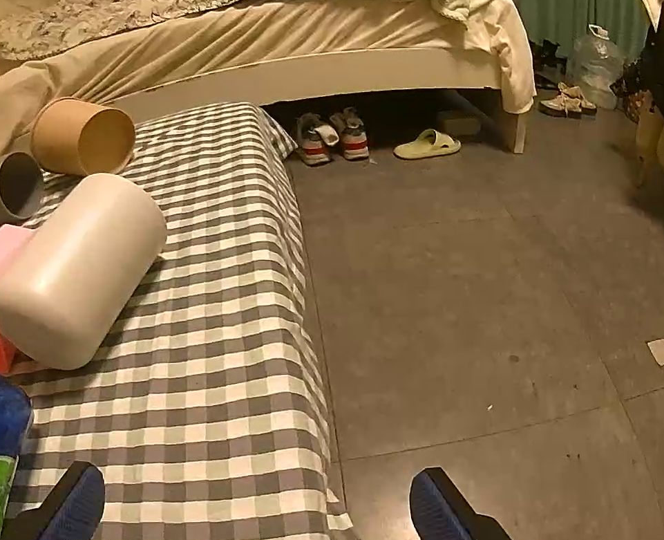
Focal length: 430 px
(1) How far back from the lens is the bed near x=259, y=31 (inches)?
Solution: The camera is 42.3 inches from the bed near x=259, y=31.
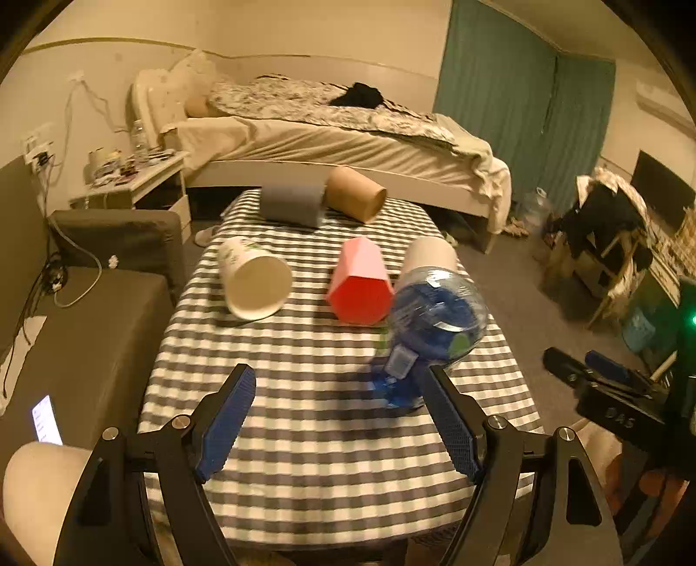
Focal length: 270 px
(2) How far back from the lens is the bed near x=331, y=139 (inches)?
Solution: The camera is 43.6 inches from the bed near x=331, y=139.
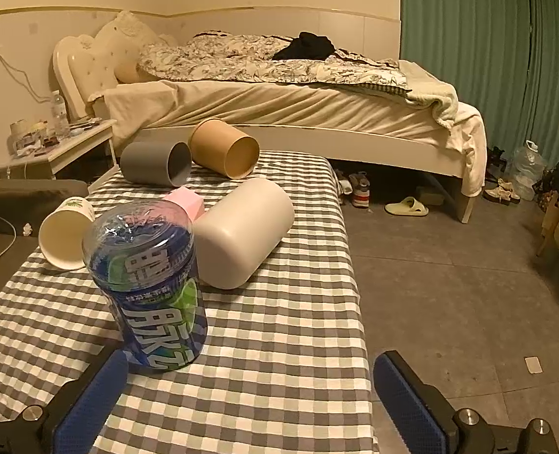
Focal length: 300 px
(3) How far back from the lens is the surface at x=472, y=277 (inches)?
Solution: The camera is 42.0 inches from the surface at x=472, y=277.
